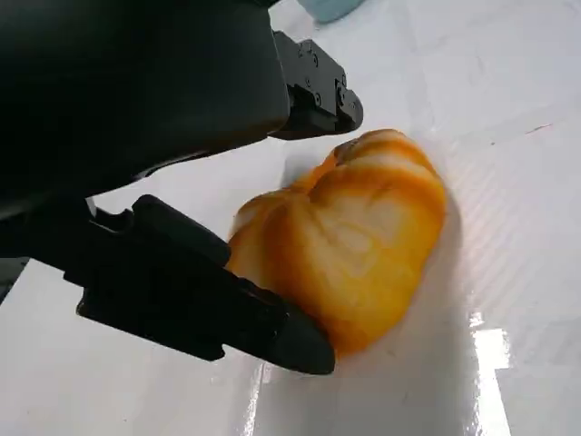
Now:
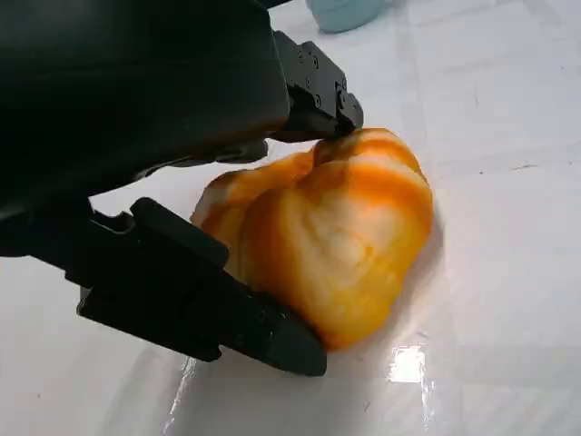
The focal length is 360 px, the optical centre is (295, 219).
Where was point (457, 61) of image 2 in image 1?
[458, 24]
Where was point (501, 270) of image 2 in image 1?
[522, 245]
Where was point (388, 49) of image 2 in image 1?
[386, 27]
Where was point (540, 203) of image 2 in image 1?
[558, 166]
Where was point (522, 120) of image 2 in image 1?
[532, 76]
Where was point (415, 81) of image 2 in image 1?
[416, 56]
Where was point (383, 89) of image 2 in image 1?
[385, 72]
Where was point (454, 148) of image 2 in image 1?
[462, 121]
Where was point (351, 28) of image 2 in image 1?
[347, 13]
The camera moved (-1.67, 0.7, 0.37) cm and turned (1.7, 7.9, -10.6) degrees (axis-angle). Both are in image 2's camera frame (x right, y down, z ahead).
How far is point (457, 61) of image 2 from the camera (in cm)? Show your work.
Same point in image 1: (458, 24)
Lens distortion: small
Corrected for the turn = (458, 24) rotated by (-1.7, -7.9, 10.6) degrees = (429, 74)
Shift in x = 429 − 457 = -28 px
Pixels from centre = 429 − 295 = 134 px
Depth = (focal length × move right − pixels from centre × move ahead) / shift = (360 × (-1.67) − 134 × 0.37) / (-28) = (-601.2 − 49.58) / (-28) = -650.78 / (-28) = 23.2 cm
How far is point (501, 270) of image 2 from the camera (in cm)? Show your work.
Same point in image 1: (522, 245)
Lens distortion: small
Corrected for the turn = (522, 245) rotated by (-1.7, -7.9, 10.6) degrees = (450, 288)
Shift in x = 450 − 501 = -51 px
Pixels from centre = 450 − 295 = 155 px
Depth = (focal length × move right − pixels from centre × move ahead) / shift = (360 × (-1.67) − 155 × 0.37) / (-51) = (-601.2 − 57.35) / (-51) = -658.55 / (-51) = 12.9 cm
